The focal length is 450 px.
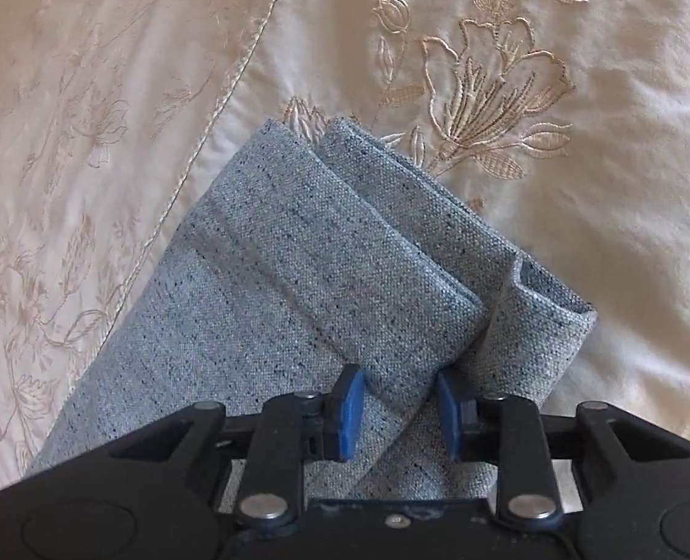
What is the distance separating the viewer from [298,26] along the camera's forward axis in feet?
0.640

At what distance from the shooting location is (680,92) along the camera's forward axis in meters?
0.103

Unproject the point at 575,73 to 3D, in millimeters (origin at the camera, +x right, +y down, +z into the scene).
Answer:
(75, -69, 125)

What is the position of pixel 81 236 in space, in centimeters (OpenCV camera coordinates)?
(-19.7, -3.0, 29.7)

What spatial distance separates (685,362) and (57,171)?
0.458 meters

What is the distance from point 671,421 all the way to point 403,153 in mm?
138

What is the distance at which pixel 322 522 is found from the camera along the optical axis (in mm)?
55

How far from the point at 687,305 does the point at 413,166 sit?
0.337ft

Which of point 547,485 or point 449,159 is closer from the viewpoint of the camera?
point 547,485

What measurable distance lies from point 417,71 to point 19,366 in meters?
0.366

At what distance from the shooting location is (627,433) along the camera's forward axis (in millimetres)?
71

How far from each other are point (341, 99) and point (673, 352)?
0.533 ft

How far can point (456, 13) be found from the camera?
0.148 metres

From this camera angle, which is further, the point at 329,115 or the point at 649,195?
the point at 329,115

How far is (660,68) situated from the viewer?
10.6 centimetres

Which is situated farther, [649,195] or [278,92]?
[278,92]

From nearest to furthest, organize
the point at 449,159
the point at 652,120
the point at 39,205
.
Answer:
1. the point at 652,120
2. the point at 449,159
3. the point at 39,205

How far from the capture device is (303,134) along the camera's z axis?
0.199 meters

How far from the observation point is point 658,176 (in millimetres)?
112

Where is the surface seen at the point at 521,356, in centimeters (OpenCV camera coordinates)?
(4.5, 2.0, 10.9)

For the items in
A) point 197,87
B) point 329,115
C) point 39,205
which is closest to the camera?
point 329,115

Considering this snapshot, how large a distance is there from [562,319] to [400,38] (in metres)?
0.128

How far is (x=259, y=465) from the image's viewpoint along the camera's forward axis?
6.8cm
